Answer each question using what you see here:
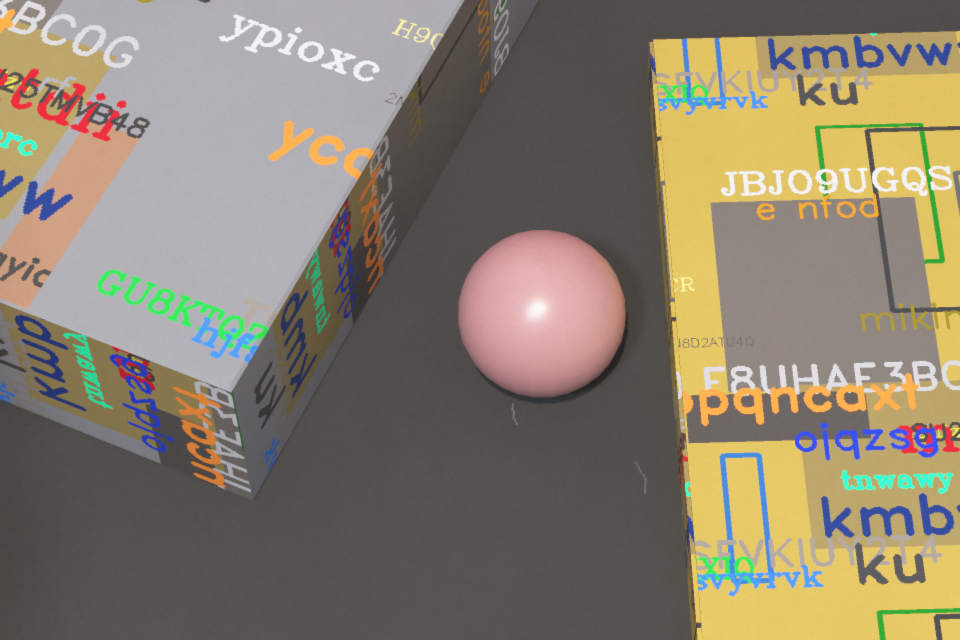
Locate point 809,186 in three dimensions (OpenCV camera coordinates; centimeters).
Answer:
(8.2, -3.3, 58.5)

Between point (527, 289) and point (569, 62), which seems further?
point (569, 62)

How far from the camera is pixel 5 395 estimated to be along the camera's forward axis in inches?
22.29

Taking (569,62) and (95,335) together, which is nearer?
(95,335)

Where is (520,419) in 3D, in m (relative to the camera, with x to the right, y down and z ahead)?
(0.010, 0.024, 0.565)

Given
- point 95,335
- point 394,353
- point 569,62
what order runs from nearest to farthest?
point 95,335 → point 394,353 → point 569,62

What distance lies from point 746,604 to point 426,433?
9.1cm

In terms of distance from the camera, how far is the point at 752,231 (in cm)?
57.7

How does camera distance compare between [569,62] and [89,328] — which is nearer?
[89,328]

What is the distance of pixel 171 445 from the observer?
0.55 m

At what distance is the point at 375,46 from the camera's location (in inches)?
22.20

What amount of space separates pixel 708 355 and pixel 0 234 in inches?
6.59

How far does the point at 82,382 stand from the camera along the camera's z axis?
21.31 inches

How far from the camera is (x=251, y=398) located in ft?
1.73

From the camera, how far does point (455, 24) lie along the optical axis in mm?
573

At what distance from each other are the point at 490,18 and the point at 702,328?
101mm

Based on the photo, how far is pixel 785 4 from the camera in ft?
2.08

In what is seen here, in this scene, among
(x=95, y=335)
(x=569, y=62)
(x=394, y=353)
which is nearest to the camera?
(x=95, y=335)

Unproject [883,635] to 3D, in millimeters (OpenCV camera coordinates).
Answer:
(89, 69, 517)

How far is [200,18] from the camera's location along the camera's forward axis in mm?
570

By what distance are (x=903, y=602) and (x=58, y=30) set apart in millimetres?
241

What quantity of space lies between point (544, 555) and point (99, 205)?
13.1 cm
